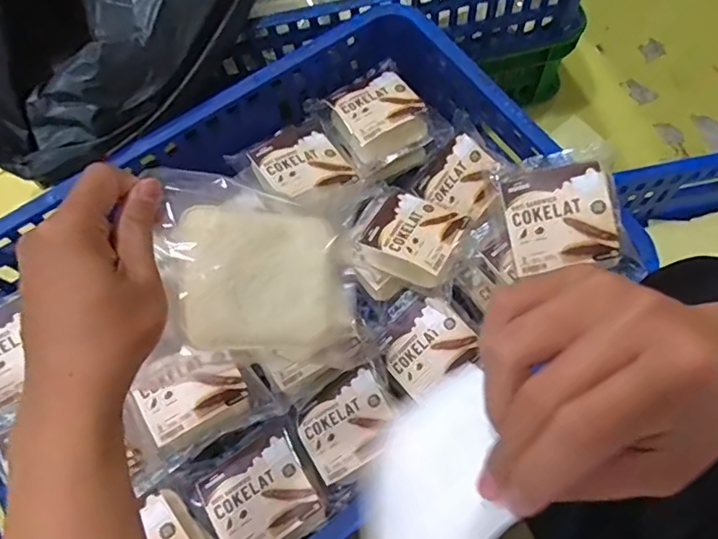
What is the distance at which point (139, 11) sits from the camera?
1.717 ft

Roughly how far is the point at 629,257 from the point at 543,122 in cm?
44.3

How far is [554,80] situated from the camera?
0.822 metres

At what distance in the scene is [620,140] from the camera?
2.841 feet

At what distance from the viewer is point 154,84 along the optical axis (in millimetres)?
545

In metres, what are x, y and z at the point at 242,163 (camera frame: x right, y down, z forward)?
(-0.129, -0.118, 0.605)

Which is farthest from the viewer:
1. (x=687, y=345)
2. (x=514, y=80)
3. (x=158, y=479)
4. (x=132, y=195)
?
(x=514, y=80)

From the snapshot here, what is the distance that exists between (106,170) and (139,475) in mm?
328

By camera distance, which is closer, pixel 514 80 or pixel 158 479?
pixel 158 479

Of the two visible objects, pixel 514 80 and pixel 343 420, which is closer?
pixel 343 420

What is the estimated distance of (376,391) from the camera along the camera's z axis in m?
0.519

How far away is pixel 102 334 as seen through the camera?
262 mm

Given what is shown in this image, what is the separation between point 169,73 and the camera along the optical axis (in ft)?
1.820

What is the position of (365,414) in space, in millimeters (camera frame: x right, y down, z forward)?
(7, 140, 515)

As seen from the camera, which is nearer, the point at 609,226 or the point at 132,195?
the point at 132,195

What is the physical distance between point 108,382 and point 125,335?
0.076 feet

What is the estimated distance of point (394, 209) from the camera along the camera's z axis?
0.568 metres

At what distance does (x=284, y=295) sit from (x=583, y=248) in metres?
0.268

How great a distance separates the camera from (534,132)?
522mm

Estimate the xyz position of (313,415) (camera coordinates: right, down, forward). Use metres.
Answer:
(-0.044, 0.143, 0.529)

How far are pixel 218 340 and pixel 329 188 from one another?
0.905ft

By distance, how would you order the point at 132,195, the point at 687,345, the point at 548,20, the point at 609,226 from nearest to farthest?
the point at 687,345 < the point at 132,195 < the point at 609,226 < the point at 548,20

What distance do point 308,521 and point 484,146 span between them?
426 mm
